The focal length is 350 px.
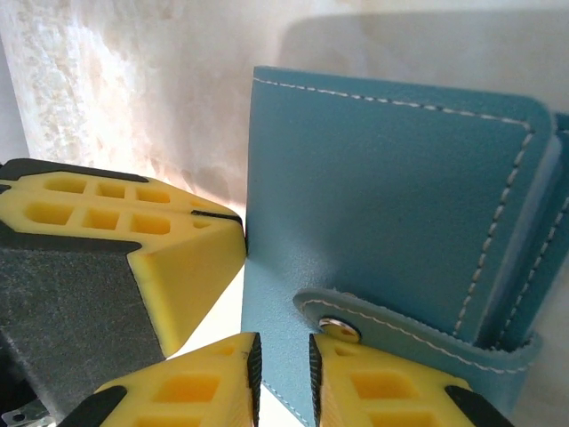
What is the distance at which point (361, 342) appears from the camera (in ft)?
0.267

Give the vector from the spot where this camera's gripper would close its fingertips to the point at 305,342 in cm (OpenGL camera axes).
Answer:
(0.5, -0.1, -0.9)

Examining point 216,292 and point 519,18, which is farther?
point 216,292

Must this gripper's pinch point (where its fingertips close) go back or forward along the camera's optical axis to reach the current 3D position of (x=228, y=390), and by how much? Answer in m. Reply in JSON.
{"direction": "back", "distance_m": 0.031}

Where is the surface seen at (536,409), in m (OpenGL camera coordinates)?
(0.055, -0.042, -0.075)

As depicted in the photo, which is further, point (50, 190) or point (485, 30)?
point (50, 190)

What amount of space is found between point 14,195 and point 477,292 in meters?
0.107

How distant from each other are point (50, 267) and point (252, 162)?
2.24 inches

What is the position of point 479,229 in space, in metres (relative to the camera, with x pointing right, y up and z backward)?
(0.034, -0.002, -0.061)

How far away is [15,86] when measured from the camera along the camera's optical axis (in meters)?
0.481

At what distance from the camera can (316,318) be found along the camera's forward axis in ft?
0.297

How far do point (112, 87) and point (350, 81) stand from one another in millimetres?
189

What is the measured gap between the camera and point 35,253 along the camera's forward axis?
70mm

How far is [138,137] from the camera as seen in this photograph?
7.90 inches

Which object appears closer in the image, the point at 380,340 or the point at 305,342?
the point at 380,340

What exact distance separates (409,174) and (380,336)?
3.6 centimetres

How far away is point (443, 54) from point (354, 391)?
6.8 centimetres

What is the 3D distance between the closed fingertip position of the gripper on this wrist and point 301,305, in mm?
12

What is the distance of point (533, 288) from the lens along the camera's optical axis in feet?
0.206

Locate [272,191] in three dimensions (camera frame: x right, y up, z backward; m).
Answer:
(-0.003, 0.007, -0.099)

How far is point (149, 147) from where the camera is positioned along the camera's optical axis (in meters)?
0.191

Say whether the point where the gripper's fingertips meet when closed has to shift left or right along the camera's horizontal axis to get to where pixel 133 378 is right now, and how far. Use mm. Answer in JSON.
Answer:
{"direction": "left", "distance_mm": 29}

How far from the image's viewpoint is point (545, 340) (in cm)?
7.0

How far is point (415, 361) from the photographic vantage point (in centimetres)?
7.2
